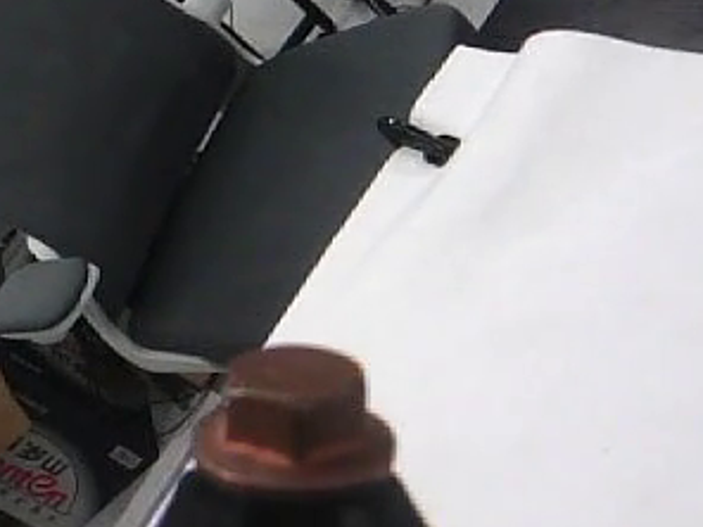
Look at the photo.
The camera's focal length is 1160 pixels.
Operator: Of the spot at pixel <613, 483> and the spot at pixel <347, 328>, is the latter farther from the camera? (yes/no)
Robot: yes
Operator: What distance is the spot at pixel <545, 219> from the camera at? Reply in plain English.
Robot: Estimated at 24.8 inches.
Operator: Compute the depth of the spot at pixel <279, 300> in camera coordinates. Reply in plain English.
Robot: Looks like 51.0 inches.
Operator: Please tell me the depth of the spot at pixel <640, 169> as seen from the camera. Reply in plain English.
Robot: The spot at pixel <640, 169> sits about 23.8 inches away.
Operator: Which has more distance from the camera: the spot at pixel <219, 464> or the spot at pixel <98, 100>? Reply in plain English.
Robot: The farther one is the spot at pixel <98, 100>.
